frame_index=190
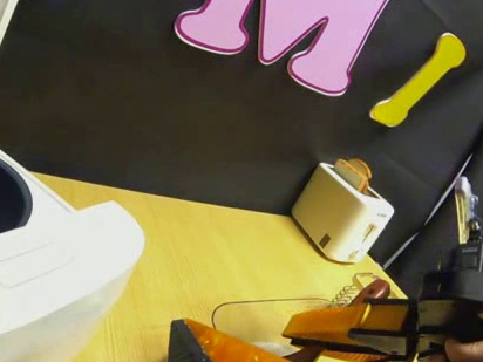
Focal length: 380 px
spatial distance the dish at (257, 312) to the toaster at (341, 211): 34.1 cm
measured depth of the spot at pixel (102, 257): 22.9 cm
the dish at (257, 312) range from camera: 54.8 cm
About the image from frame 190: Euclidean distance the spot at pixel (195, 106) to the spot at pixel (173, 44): 12.7 cm
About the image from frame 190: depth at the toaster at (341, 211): 79.4 cm
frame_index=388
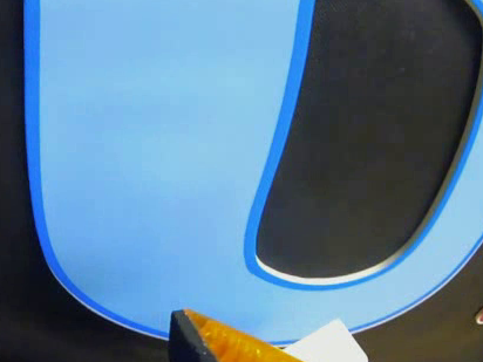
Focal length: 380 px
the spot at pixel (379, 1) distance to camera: 14.6 cm
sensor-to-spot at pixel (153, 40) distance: 13.9 cm
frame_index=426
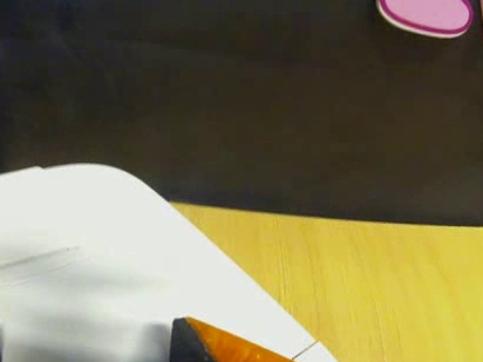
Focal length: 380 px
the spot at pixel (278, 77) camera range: 35.7 cm
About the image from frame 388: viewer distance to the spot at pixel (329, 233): 20.4 cm
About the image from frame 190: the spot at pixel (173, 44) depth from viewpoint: 48.6 cm
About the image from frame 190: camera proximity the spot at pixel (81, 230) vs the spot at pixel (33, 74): the spot at pixel (81, 230)
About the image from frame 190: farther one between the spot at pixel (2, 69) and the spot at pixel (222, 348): the spot at pixel (2, 69)
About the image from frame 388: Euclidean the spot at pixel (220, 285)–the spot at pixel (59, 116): 13.6 cm
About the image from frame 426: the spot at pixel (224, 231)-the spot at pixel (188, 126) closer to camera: the spot at pixel (188, 126)
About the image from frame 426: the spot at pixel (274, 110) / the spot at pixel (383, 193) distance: 23.7 cm
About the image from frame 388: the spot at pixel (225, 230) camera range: 19.1 cm
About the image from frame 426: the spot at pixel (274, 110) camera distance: 38.9 cm
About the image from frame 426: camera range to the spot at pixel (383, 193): 51.8 cm
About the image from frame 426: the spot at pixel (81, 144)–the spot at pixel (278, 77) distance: 24.2 cm
